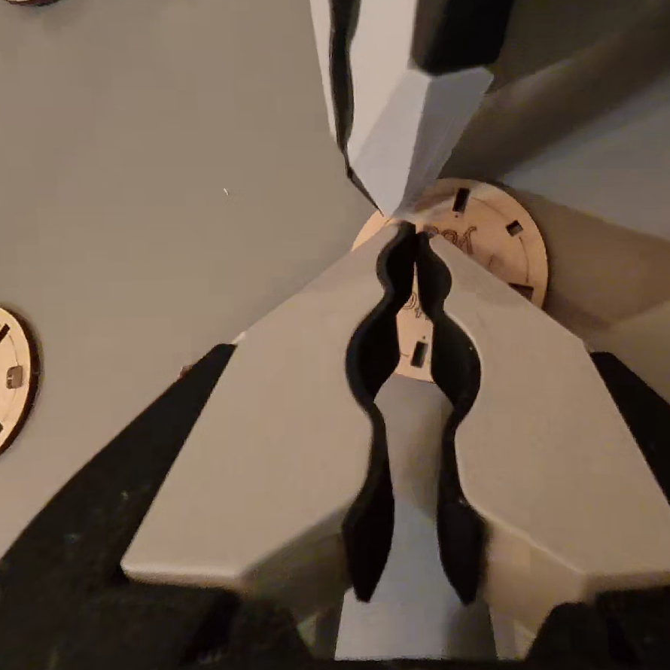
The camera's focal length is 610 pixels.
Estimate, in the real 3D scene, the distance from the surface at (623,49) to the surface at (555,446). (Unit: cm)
About 11.8 cm, straight-line.

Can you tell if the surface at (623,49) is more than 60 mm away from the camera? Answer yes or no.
Yes

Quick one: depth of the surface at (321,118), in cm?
Somewhere near 17.7 cm.

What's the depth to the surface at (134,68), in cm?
The depth is 21.4 cm.

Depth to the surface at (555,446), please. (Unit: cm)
Looks like 7.7 cm.

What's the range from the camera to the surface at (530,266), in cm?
Somewhere near 14.1 cm.

